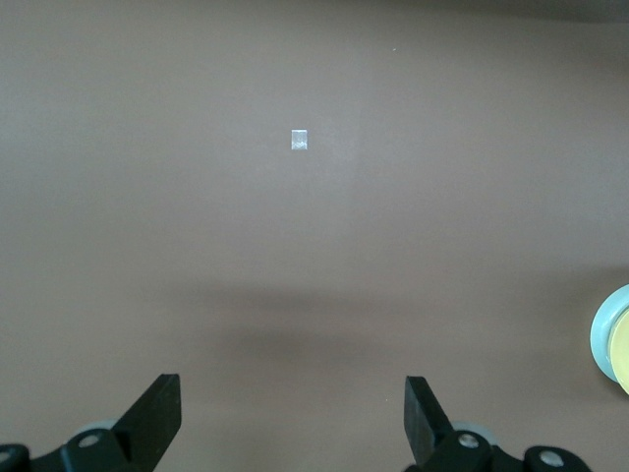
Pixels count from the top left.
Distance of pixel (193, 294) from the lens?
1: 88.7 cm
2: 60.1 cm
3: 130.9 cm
2: 60.1 cm
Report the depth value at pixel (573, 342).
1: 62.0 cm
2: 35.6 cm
1: 62.0 cm
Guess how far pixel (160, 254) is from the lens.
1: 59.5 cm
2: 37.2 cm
1: 59.5 cm
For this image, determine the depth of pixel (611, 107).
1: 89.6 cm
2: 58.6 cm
2: 58.6 cm
